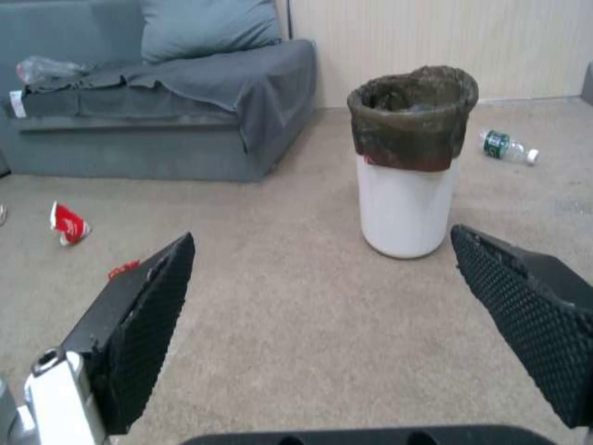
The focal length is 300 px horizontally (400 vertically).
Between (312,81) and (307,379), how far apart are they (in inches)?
51.06

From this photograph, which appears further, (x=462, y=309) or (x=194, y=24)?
(x=194, y=24)

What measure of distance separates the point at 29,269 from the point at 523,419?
1.145m

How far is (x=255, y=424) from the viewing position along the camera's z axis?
1.431 feet

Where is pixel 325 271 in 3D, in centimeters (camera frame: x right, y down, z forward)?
(7.0, 7.4, 66.8)

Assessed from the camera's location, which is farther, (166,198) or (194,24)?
(194,24)

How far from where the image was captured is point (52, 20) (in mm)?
1511

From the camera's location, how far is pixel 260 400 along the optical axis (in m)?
0.461

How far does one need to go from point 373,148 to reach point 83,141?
1304 mm

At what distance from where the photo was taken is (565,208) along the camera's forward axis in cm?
71.4

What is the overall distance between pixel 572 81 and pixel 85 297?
1.949 m

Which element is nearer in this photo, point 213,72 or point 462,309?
point 462,309

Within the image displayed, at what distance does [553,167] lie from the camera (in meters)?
0.872

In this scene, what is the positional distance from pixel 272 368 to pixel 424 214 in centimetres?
38.8

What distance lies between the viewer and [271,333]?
0.557 meters

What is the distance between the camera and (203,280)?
2.310 ft

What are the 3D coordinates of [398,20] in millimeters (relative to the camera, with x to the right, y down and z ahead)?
(507, -749, 1451)

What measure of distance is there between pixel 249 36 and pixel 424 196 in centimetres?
115.1

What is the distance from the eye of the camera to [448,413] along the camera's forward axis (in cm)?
40.9

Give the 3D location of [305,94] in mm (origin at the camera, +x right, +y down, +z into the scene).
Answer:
(54, -462, 1409)

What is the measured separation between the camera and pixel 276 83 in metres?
1.051

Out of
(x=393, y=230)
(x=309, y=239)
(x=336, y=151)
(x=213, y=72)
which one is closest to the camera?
(x=393, y=230)

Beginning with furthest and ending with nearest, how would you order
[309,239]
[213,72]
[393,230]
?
[213,72] > [309,239] > [393,230]
